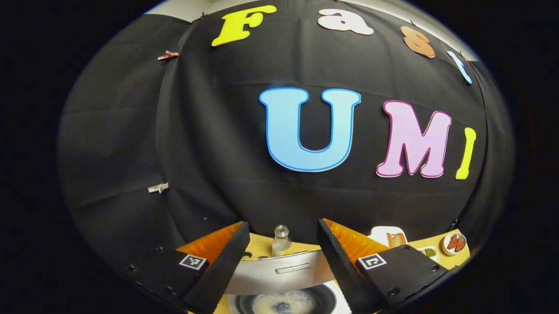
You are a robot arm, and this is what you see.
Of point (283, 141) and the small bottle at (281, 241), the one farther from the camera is point (283, 141).
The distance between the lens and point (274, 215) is 54.3 centimeters.
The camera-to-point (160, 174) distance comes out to 54.8 centimeters.
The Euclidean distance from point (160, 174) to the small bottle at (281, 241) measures 61.1 centimeters.
